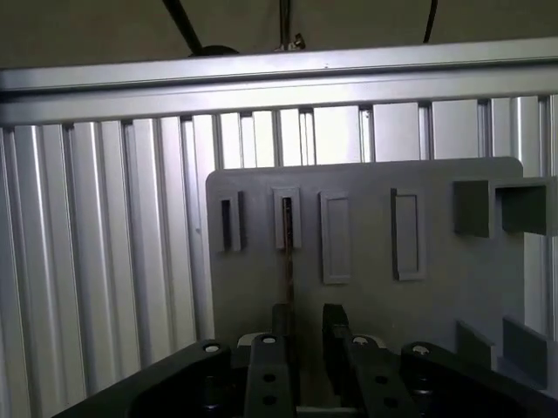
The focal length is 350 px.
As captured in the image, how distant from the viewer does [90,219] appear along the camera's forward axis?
9.08 inches

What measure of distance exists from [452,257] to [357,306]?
2.75 inches

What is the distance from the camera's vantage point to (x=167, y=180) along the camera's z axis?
22.9 centimetres

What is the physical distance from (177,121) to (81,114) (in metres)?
0.06

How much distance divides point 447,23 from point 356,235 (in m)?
1.04

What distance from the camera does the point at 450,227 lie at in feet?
0.73

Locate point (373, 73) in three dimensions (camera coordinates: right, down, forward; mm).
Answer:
(62, -92, 227)

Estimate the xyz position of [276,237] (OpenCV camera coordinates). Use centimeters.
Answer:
(-0.2, 1.5, 21.6)

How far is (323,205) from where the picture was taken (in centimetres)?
21.4

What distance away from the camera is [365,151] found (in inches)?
8.99

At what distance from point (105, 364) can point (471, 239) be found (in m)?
0.26

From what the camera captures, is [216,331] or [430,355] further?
[216,331]

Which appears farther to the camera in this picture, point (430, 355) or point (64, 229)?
point (64, 229)

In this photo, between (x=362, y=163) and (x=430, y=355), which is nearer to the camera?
(x=430, y=355)

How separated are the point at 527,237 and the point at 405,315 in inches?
3.85

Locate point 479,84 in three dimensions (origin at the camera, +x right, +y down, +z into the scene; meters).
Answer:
(0.133, -0.085, 0.226)

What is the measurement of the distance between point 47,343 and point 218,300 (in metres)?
0.12

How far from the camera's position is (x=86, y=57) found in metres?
1.00

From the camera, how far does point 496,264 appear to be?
0.23m

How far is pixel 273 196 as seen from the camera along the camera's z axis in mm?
218

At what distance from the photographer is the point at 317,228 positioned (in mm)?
221
